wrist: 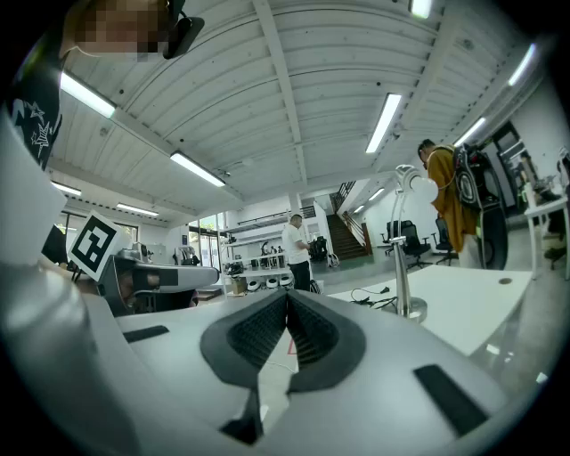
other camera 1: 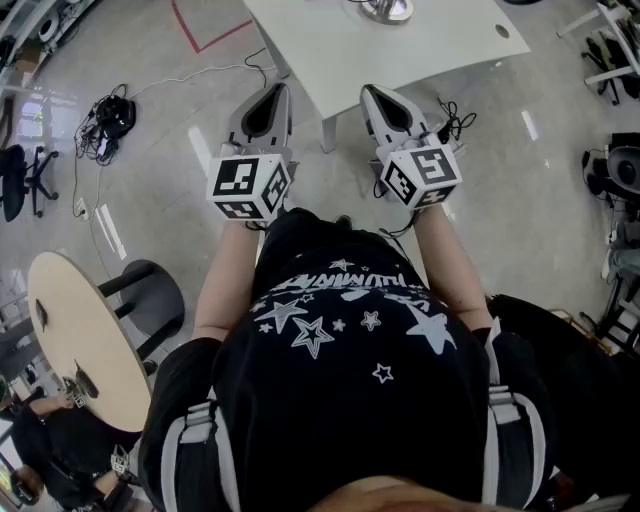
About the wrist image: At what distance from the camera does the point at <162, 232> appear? 3.73 metres.
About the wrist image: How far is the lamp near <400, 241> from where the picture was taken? 0.31 metres.
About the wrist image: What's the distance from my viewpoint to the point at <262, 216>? 4.35 metres.
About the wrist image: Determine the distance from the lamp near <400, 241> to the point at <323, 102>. 2.01 metres.
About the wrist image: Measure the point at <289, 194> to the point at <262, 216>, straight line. 1.32 metres.
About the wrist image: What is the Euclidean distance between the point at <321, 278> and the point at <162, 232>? 5.53 metres.
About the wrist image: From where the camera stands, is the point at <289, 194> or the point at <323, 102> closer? The point at <323, 102>.
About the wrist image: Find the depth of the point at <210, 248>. 4.35 metres.
